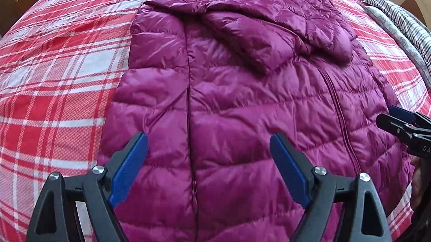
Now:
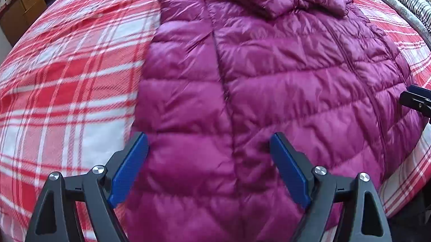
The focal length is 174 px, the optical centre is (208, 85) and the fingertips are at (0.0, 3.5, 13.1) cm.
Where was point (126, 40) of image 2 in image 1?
[90, 81]
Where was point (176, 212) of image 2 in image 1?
out of view
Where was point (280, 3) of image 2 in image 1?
[278, 54]
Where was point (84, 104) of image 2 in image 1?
[48, 161]
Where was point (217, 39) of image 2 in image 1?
[192, 101]
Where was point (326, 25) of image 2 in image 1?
[327, 82]
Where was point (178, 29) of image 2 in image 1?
[145, 85]
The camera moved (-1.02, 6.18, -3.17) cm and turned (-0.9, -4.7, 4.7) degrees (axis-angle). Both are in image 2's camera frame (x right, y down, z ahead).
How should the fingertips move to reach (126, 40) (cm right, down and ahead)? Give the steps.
In image 1: (90, 81)
Lens distortion: too large to triangulate
Depth ≈ 20.4 cm
Right of the camera ≈ -10.7 cm
Down from the camera ≈ -6.0 cm
From the fingertips = (right, down, depth) - fingertips = (-10.7, -6.0, 20.4) - (0.0, 3.5, 13.1) = (-10.7, -9.5, 7.3) cm
Would the fingertips close on that exact spot? no
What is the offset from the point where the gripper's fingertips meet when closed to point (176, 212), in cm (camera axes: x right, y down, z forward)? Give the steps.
In image 1: out of view, so can't triangulate
Depth ≈ 8.8 cm
Right of the camera ≈ -2.0 cm
Down from the camera ≈ 8.1 cm
From the fingertips = (right, down, depth) - fingertips = (-2.0, 8.1, 8.8) - (0.0, 3.5, 13.1) = (-2.0, 4.6, -4.3) cm
Would the fingertips close on that exact spot? no
